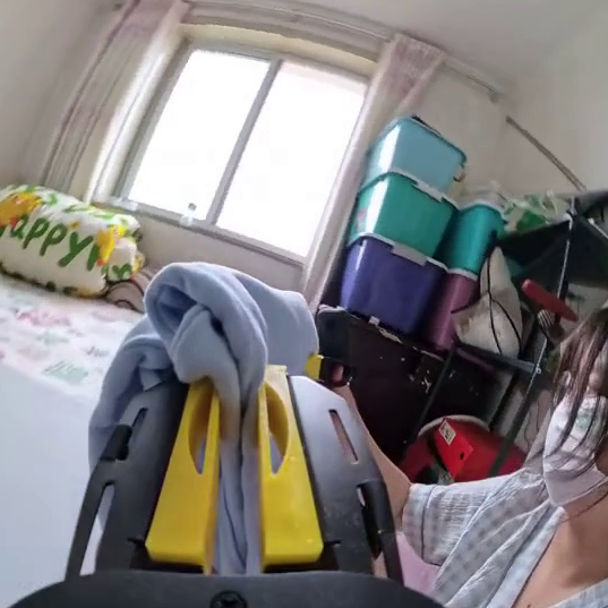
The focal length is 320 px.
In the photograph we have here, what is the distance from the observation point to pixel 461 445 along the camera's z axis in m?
1.013

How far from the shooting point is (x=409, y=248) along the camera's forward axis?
1.399 metres

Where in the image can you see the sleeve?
[223, 336]

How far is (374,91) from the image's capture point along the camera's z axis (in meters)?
1.863

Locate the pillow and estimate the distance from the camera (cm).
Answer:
(48,238), 124.0 cm

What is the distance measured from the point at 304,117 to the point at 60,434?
245.5cm

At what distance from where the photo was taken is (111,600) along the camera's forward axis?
1.23 inches

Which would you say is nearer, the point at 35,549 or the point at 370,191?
the point at 35,549

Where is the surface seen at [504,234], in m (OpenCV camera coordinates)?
(0.894, -0.326, 1.285)

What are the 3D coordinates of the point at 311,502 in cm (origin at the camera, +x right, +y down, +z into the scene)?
(0.4, 4.7, 6.7)

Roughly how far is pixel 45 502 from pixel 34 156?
2.690 m

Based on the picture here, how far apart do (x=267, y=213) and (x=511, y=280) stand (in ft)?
5.137

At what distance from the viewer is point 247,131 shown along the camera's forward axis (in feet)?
7.127

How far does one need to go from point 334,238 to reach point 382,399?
91.4 centimetres

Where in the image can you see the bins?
(410, 193)

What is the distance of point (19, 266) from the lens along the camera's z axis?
1.203 m

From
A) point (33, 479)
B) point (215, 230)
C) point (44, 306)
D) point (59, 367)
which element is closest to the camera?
point (33, 479)

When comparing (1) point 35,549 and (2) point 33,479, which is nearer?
(1) point 35,549

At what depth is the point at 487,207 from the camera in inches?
53.99

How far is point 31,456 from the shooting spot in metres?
0.305
